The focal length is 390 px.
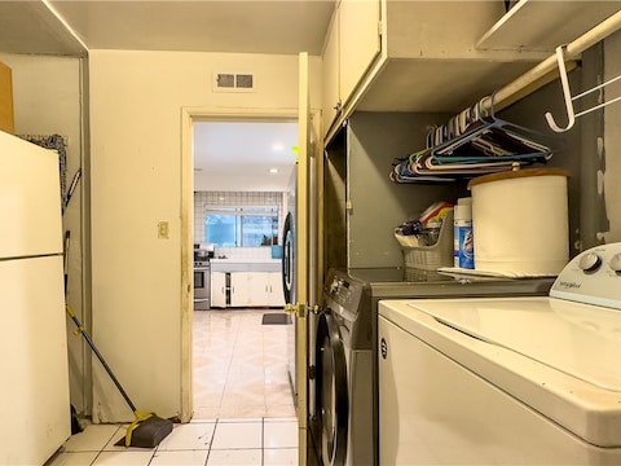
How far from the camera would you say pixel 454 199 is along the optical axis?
170cm

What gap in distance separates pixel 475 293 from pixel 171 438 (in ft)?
6.38

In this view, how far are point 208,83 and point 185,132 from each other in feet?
1.09

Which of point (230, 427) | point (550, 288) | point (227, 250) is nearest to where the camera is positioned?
point (550, 288)

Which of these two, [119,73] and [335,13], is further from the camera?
[119,73]

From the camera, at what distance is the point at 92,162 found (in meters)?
2.30

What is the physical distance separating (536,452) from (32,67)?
2.91 m

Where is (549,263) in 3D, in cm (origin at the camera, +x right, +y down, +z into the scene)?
(68, 9, 112)

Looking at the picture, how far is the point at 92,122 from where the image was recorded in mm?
2292

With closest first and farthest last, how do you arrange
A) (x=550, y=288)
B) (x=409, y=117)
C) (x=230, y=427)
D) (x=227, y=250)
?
(x=550, y=288), (x=409, y=117), (x=230, y=427), (x=227, y=250)

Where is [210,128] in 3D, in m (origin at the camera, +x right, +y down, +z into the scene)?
(-0.93, -0.96, 3.56)

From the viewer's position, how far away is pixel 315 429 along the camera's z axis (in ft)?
5.17

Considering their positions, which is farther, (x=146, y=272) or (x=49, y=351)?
(x=146, y=272)

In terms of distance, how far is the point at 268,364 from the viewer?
11.2ft

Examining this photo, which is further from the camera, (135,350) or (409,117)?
(135,350)

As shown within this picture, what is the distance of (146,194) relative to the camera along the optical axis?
233 centimetres

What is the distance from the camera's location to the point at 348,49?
1.51 m

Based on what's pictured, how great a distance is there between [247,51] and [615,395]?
2432mm

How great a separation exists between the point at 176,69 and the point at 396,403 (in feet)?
7.43

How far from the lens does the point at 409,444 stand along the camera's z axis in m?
0.75

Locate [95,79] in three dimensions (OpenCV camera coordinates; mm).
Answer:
(-1282, -911, 2287)

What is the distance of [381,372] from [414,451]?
8.7 inches

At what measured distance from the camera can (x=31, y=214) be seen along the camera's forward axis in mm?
1770
